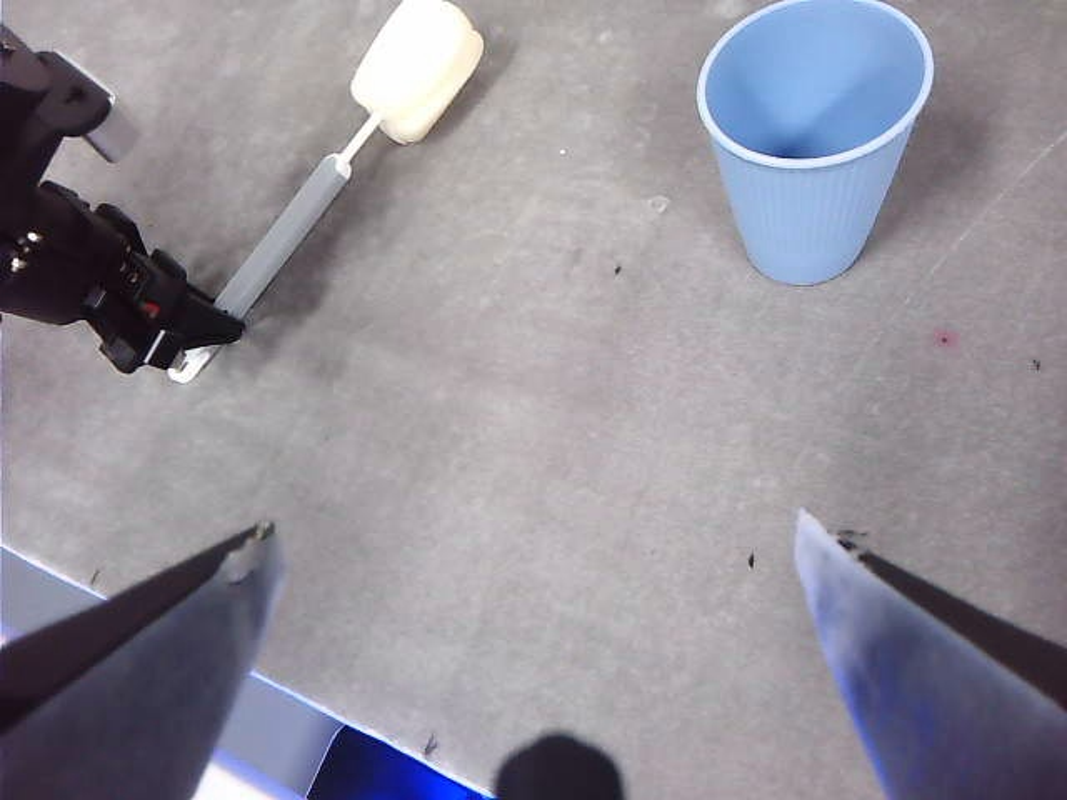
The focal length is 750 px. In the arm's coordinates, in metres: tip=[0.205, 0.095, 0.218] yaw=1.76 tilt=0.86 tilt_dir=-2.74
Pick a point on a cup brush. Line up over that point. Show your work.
Cup brush: pixel (302, 219)
Going straight down, the gripper lands at: (661, 679)
Error right in the picture ≈ -0.197 m
Error up in the picture ≈ 0.263 m
Picture right, in the arm's axes = (cos(yaw), sin(yaw)) = (cos(1.76), sin(1.76)) = (-0.188, 0.982)
Picture up, in the arm's axes = (-sin(yaw), cos(yaw)) = (-0.982, -0.188)
Move = error right × picture right + error up × picture up = -0.197 × (-0.188, 0.982) + 0.263 × (-0.982, -0.188) = (-0.221, -0.243) m
Target = tip + move = (0.205, 0.095) + (-0.221, -0.243) = (-0.016, -0.148) m
Distance to move = √((-0.221)² + (-0.243)²) = 0.328 m
Lined up before the move (within 0.02 m)? 0.328 ≥ 0.02, so no
